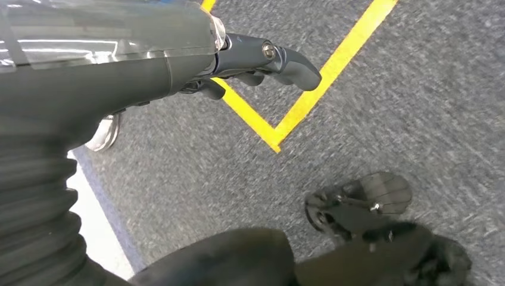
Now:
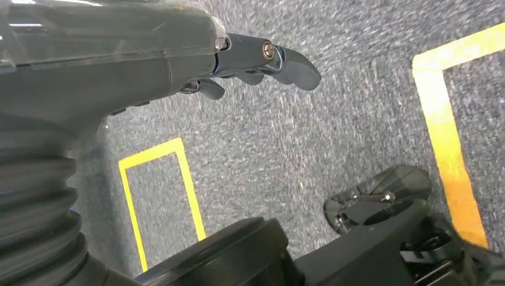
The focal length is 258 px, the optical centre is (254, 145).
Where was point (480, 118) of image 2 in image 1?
out of view
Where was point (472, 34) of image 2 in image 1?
out of view
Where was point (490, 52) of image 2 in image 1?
out of view
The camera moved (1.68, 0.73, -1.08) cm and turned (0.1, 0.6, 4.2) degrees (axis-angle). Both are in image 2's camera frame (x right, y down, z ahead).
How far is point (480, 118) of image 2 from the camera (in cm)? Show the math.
In image 1: out of view, so can't triangulate
Depth ≈ 27.6 cm
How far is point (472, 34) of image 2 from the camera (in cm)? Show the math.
In image 1: out of view, so can't triangulate
Depth ≈ 27.5 cm
